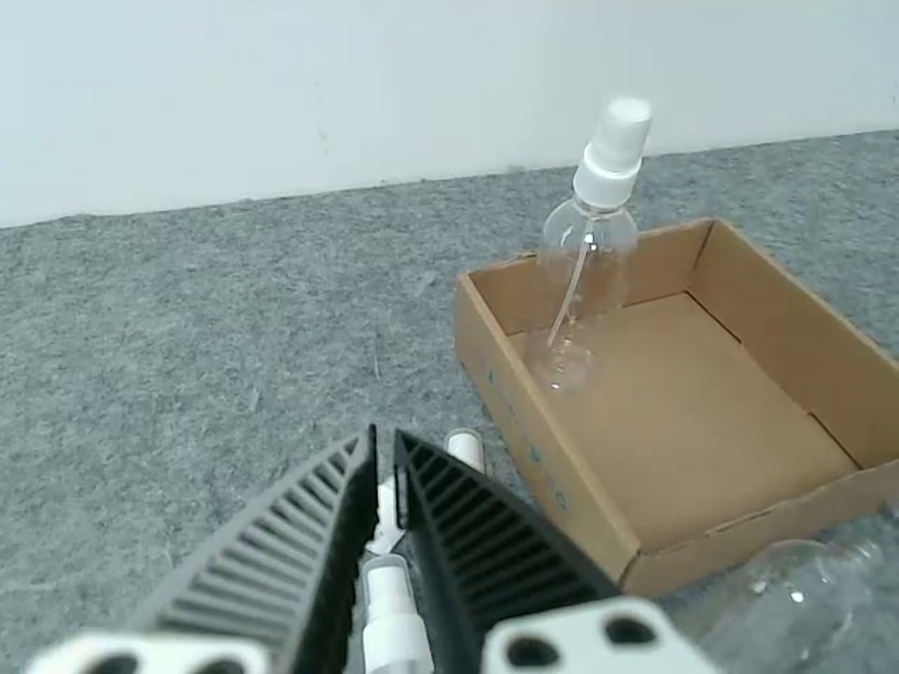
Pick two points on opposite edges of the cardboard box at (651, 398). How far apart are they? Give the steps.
True size ≈ 15.8 cm
Edges: (511, 454), (847, 322)
Apparent size = √((847 − 511)² + (454 − 322)²) = 361 px
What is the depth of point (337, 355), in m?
0.325
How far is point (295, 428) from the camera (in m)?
0.291
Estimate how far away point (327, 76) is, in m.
0.383
